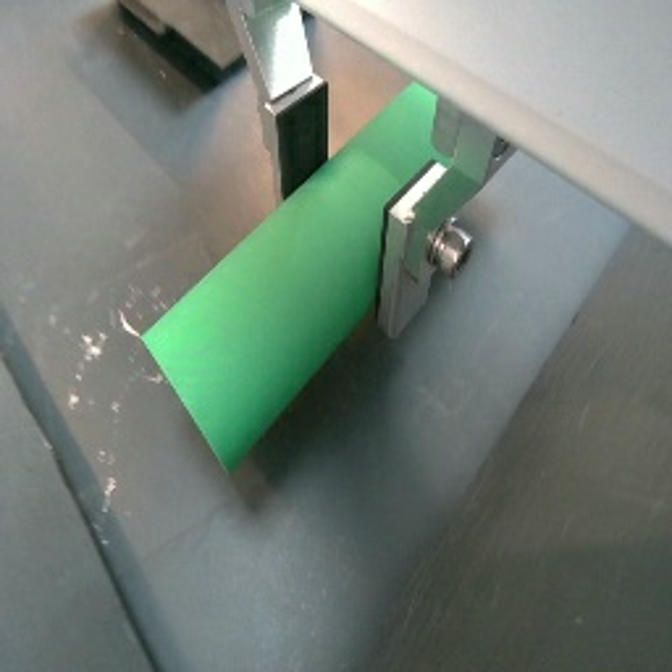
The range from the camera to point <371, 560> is 131mm.
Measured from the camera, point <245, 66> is 245mm away.
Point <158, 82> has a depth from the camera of 243mm.
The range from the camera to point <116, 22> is 273mm.
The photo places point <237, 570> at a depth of 132mm.
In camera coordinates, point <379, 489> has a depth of 140mm.
